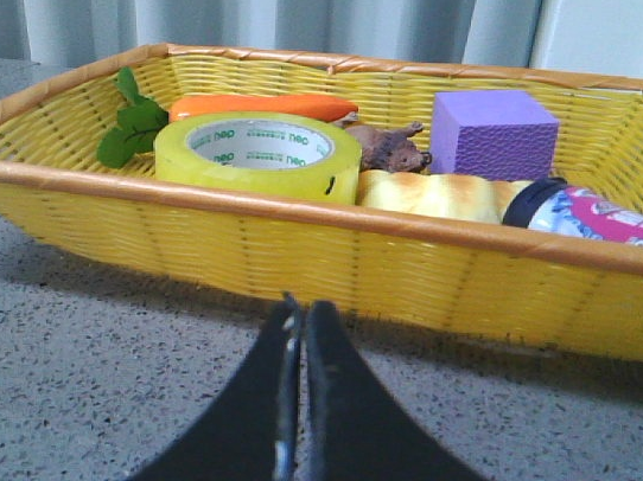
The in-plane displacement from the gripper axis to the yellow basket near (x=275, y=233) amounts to 0.9 cm to the left and 2.5 cm down.
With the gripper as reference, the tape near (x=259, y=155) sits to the left.
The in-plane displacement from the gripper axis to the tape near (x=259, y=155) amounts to 2.4 cm to the left and 3.9 cm down.
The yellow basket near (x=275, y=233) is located 10.6 cm from the end effector's fingertips.
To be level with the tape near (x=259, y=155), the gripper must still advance 24.5 cm.
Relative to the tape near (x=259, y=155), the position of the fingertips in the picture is lower.
